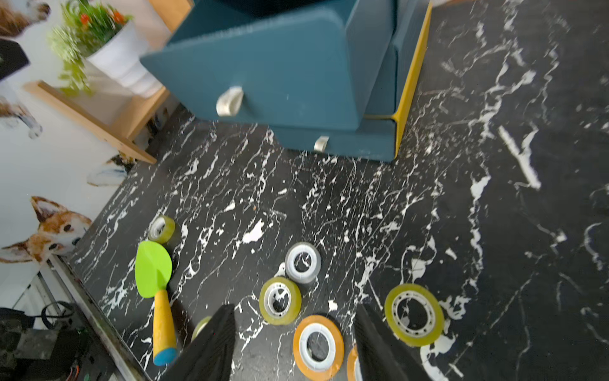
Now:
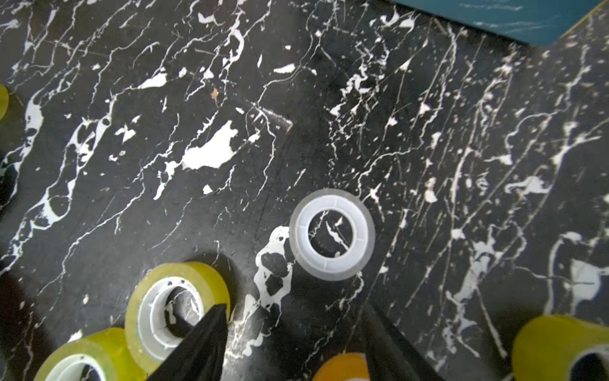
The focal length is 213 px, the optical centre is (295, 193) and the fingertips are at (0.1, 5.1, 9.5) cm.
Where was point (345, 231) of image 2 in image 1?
[309, 260]
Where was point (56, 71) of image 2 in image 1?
[192, 209]
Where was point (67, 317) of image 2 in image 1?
[200, 315]
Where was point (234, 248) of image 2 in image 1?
[264, 275]
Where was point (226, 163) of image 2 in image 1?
[260, 238]
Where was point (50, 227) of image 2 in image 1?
[192, 277]
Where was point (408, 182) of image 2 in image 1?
[336, 234]
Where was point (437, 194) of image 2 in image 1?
[349, 237]
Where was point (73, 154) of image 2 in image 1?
[200, 244]
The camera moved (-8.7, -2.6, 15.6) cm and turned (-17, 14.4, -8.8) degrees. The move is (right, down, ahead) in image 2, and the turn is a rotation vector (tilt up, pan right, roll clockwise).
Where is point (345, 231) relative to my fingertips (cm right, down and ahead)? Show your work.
Match in image 1: (309, 260)
Lens distortion: small
With the camera's turn undone = (309, 260) rotated by (17, -14.4, 8.8) degrees = (250, 192)
Disparity in x = 250 - 345 = -95 px
Pixels from centre = 250 - 295 = -45 px
Depth = (focal length × move right - pixels from centre × move ahead) / disparity = (213 × (-8.7) - (-45) × 15.6) / (-95) = (-1853.1 - (-702)) / (-95) = -1151.1 / (-95) = 12.1 cm
Right of the camera ≈ 2.8 cm
Down from the camera ≈ 2.0 cm
From the fingertips = (right, down, depth) - fingertips = (2.8, 2.0, 12.1) - (0.1, 5.1, 9.5) = (2.7, -3.1, 2.6) cm
Between the fingers? no
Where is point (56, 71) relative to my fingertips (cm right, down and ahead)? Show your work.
Match in image 1: (192, 209)
Lens distortion: small
With the camera's turn undone = (192, 209) rotated by (17, -14.4, 8.8) degrees = (113, 117)
Disparity in x = 113 - 56 = 57 px
Pixels from centre = 113 - 295 = -182 px
Depth = (focal length × move right - pixels from centre × move ahead) / disparity = (213 × (-8.7) - (-182) × 15.6) / 57 = (-1853.1 - (-2839.2)) / 57 = 986.1 / 57 = 17.3 cm
Right of the camera ≈ -19.4 cm
Down from the camera ≈ -9.2 cm
From the fingertips = (right, down, depth) - fingertips = (-19.4, -9.2, 17.3) - (0.1, 5.1, 9.5) = (-19.5, -14.3, 7.8) cm
Between the fingers? no
